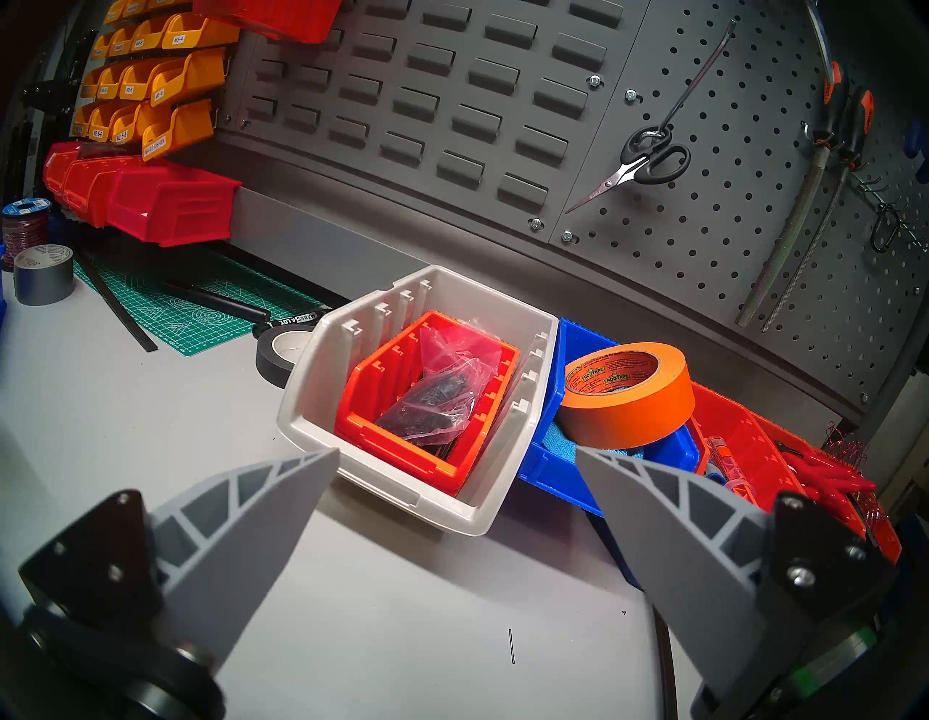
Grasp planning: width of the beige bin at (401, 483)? Around 14.9 cm.
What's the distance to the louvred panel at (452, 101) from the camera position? Around 35.0 cm.
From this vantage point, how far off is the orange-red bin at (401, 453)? Around 24.8 cm.
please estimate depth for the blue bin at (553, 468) Around 22.7 cm.
